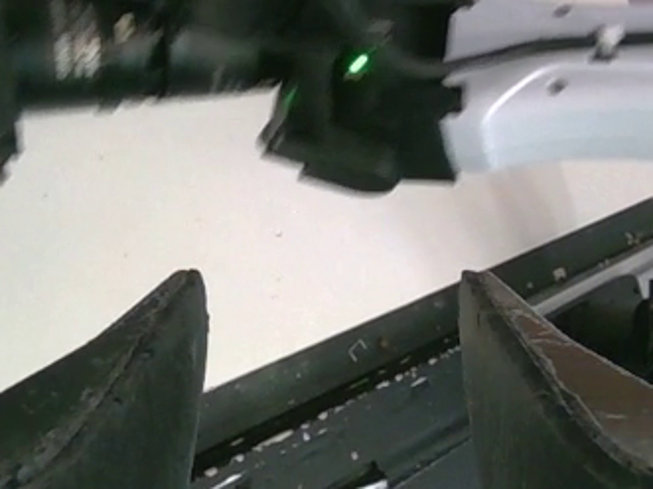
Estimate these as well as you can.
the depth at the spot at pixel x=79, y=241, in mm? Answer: 434 mm.
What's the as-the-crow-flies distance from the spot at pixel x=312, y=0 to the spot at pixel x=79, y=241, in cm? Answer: 21 cm.
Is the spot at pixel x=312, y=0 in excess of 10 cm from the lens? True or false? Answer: True.
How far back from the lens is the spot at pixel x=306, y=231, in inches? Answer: 21 in.
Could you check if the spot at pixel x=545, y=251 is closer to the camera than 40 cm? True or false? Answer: False.
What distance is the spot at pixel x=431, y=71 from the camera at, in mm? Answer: 310 mm.
